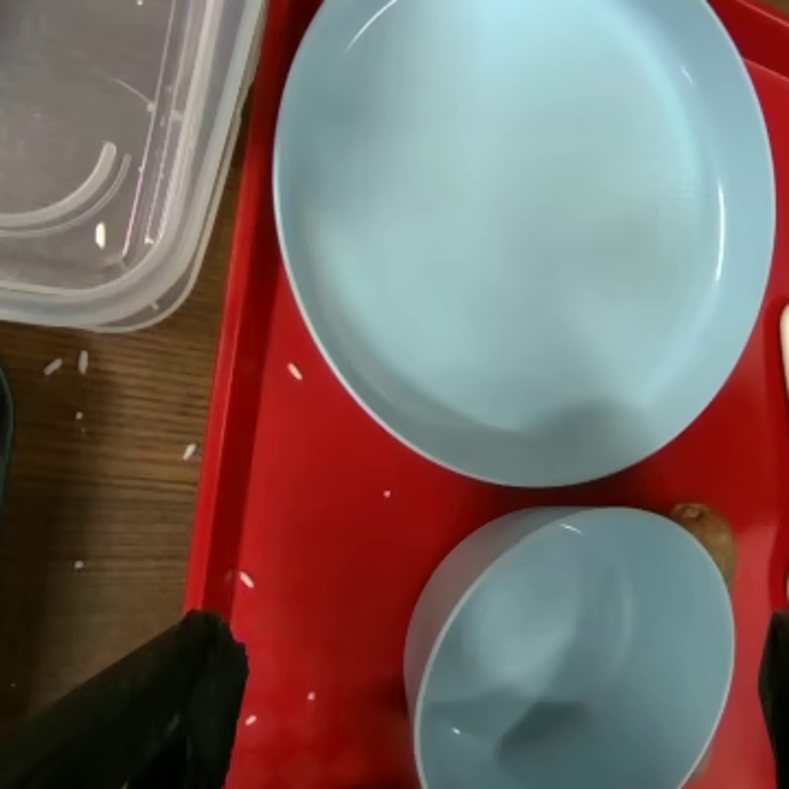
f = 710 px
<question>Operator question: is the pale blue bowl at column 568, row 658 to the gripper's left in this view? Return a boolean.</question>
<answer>False</answer>
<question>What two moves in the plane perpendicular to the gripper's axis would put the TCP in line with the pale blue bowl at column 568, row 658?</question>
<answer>2.6 cm to the right, then 14.0 cm down.</answer>
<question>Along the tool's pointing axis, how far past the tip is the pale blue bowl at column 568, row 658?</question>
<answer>13.2 cm.</answer>
